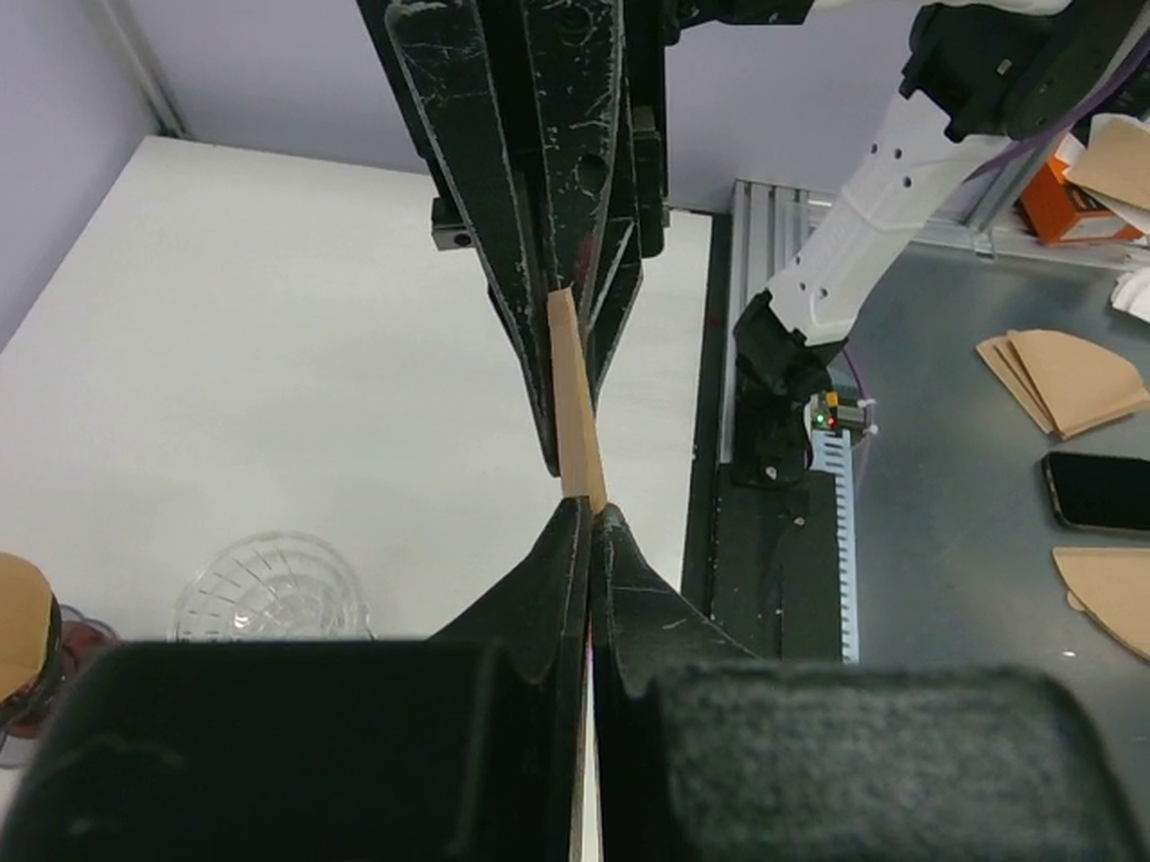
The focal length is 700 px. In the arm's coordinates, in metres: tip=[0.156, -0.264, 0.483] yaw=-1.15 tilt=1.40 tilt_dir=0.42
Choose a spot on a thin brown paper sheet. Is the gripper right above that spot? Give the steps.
Thin brown paper sheet: pixel (26, 593)
Where the gripper would land: (578, 758)
Gap right in the picture ~ -0.298 m
Gap up in the picture ~ 0.052 m
Picture right, in the arm's axes = (cos(yaw), sin(yaw)) = (cos(-1.15), sin(-1.15)) = (0.408, -0.913)
Picture up, in the arm's axes = (-sin(yaw), cos(yaw)) = (0.913, 0.408)
Move = gap right * picture right + gap up * picture up = -0.298 * (0.408, -0.913) + 0.052 * (0.913, 0.408) = (-0.074, 0.293) m
Target = tip + move = (0.156, -0.264) + (-0.074, 0.293) = (0.082, 0.029) m
Distance to move = sqrt((-0.074)**2 + 0.293**2) = 0.302 m
Lined up (within 0.02 m)? 0.302 >= 0.02, so no
